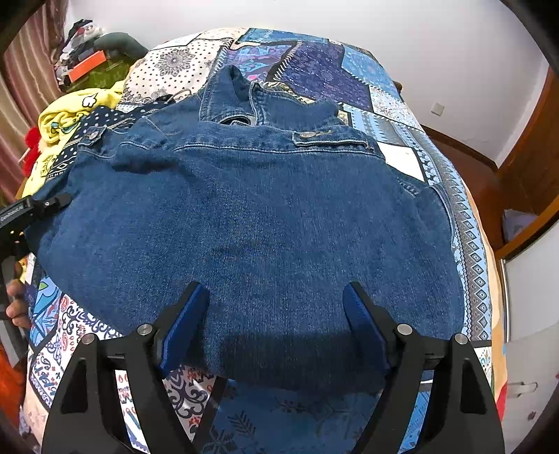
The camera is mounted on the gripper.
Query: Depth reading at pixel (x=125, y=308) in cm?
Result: 10.5 cm
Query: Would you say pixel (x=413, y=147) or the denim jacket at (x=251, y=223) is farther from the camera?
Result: pixel (x=413, y=147)
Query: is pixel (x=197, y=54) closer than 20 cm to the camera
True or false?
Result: false
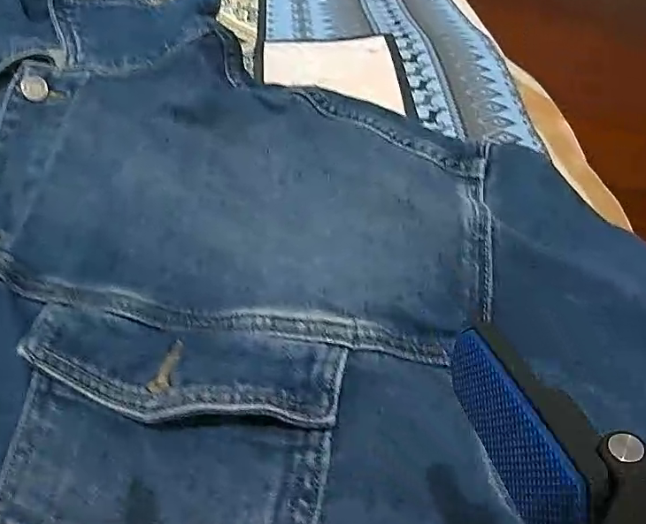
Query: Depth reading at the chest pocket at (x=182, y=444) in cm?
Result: 19.6 cm
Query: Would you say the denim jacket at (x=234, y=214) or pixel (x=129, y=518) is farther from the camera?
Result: the denim jacket at (x=234, y=214)
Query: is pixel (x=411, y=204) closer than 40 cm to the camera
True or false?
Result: true
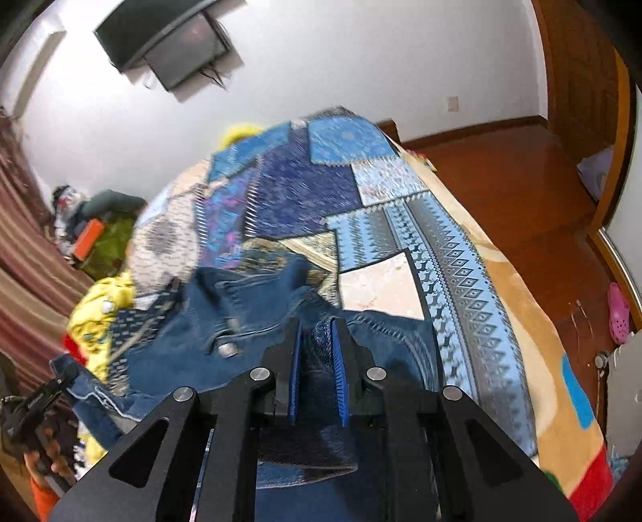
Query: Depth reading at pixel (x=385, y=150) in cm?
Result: 51.5 cm
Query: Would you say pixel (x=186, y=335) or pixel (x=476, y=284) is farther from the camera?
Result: pixel (x=186, y=335)
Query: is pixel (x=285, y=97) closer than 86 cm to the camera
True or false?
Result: false
